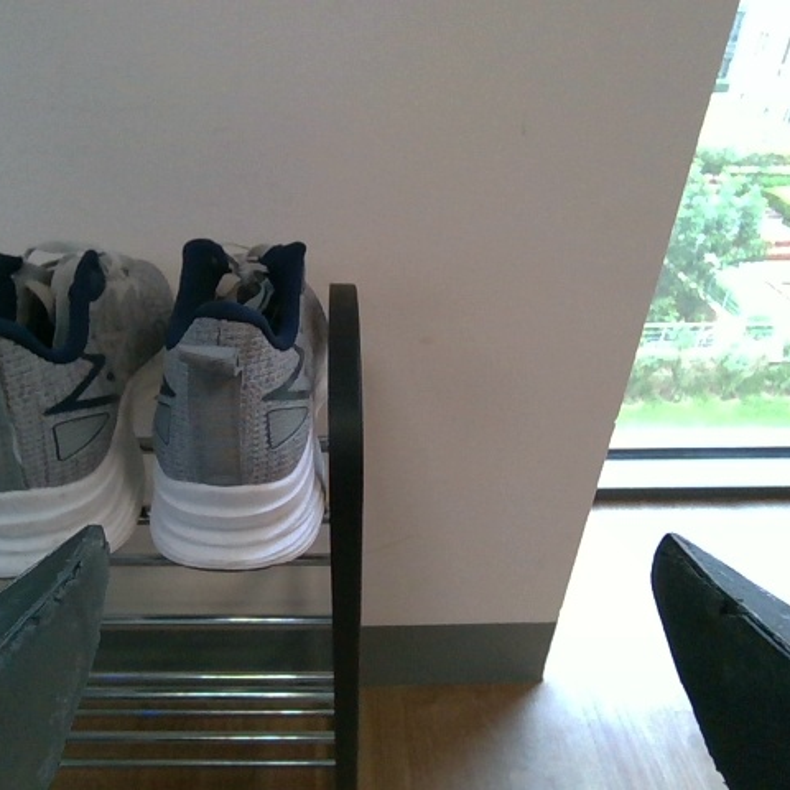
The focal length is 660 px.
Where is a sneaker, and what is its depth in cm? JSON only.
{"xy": [237, 464], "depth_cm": 28.7}
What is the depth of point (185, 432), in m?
0.29
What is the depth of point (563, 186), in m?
0.45
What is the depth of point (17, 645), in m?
0.07
